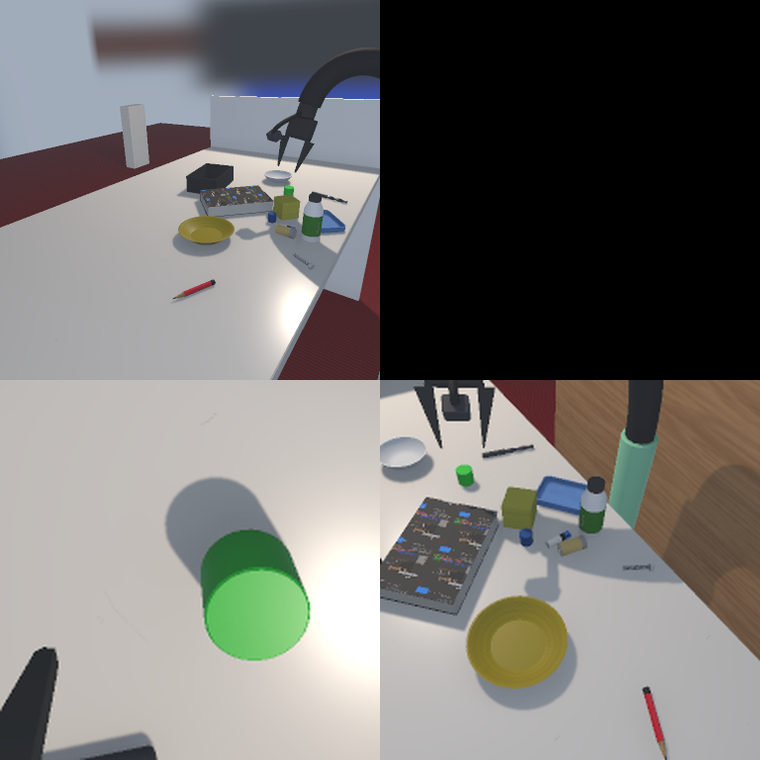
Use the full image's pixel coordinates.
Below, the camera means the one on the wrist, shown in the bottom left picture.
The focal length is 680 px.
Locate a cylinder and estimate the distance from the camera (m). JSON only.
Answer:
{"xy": [252, 595], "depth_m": 0.207}

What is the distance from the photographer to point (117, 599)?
0.243 metres

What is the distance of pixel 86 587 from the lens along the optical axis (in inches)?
9.46

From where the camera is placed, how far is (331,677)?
25.9cm

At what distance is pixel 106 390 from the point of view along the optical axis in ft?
0.694

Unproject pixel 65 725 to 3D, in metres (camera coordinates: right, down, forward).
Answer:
(-0.049, 0.061, 0.265)

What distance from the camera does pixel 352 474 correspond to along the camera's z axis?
22.5 centimetres

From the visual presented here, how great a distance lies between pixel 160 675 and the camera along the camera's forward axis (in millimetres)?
257

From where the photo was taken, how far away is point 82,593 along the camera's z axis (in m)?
0.241

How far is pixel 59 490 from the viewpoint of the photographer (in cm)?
22.5
